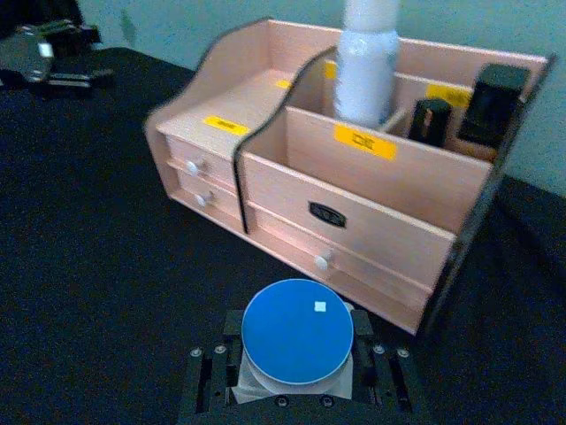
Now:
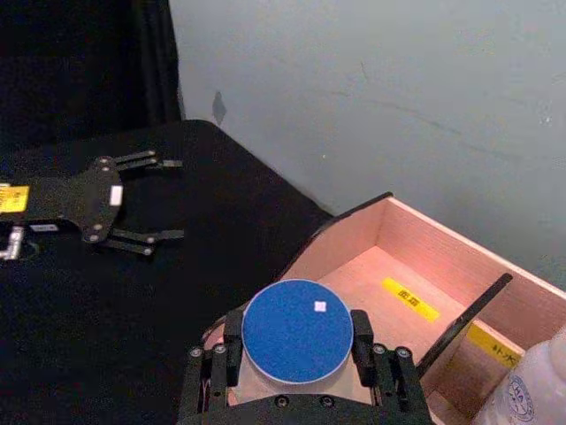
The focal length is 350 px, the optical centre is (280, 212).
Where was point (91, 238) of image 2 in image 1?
[33, 79]
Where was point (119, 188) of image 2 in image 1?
[46, 45]
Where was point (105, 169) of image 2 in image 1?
[29, 34]
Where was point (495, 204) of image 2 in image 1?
hidden
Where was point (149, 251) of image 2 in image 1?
[87, 85]
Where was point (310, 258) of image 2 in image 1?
[215, 64]
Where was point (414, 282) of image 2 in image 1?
hidden
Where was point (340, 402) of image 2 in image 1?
on the gripper
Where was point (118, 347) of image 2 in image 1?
[83, 190]
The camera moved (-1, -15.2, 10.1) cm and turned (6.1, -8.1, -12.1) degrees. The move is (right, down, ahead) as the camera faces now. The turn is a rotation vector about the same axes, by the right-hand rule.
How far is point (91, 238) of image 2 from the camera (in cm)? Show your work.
Match in image 1: (33, 79)
Lens distortion: small
With the camera's turn undone = (33, 79) rotated by (-6.1, 8.1, 12.1) degrees = (133, 90)
Disparity in y = 90 - 238 = -148 px
Pixels from centre = 90 - 212 = -122 px
Depth = (focal length * move down - pixels from centre * move ahead) / disparity = (350 * (-15.2) - (-122) * 10.1) / (-148) = (-5320 - (-1232.2)) / (-148) = -4087.8 / (-148) = 27.6 cm
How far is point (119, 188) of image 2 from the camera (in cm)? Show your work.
Match in image 1: (46, 45)
Lens distortion: small
With the camera's turn undone = (46, 45) rotated by (-6.1, 8.1, 12.1) degrees = (151, 64)
Disparity in y = 64 - 188 = -124 px
Pixels from centre = 64 - 212 = -148 px
Depth = (focal length * move down - pixels from centre * move ahead) / disparity = (350 * (-15.2) - (-148) * 10.1) / (-124) = (-5320 - (-1494.8)) / (-124) = -3825.2 / (-124) = 30.8 cm
